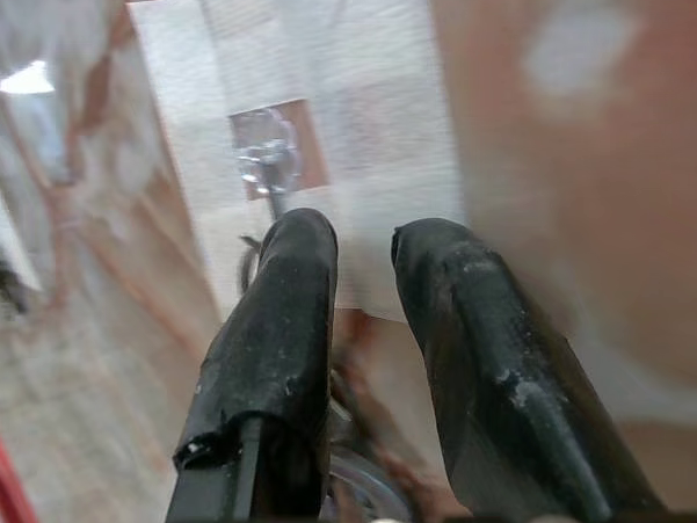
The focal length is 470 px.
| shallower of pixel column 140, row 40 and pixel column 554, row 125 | pixel column 554, row 125 |
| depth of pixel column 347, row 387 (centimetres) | 13.7 |
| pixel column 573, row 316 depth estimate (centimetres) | 9.1 |
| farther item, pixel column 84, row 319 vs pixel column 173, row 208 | pixel column 84, row 319 |
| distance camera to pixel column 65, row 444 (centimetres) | 38.6 |
